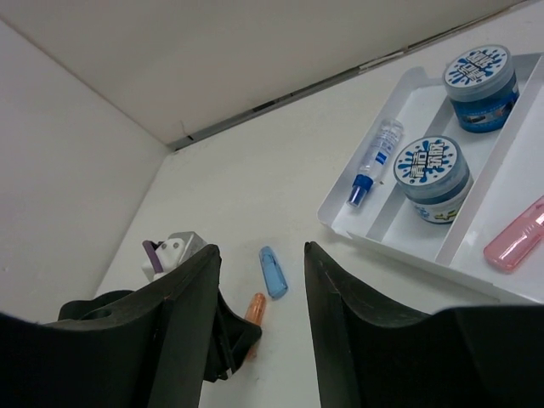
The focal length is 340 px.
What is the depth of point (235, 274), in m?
0.508
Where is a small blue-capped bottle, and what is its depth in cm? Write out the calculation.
Pixel: (374, 162)
Endpoints: (363, 157), (384, 168)
Size in pixels = sqrt((384 - 363)^2 + (168 - 157)^2) = 24 px
Real size ≈ 3.1 cm
Distance = focal length * real size / size in pixels = 340 * 3.1 / 24 = 43.9 cm
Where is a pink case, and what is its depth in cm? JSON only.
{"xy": [514, 239], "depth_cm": 29.1}
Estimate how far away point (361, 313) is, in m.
0.071
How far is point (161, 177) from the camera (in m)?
0.906
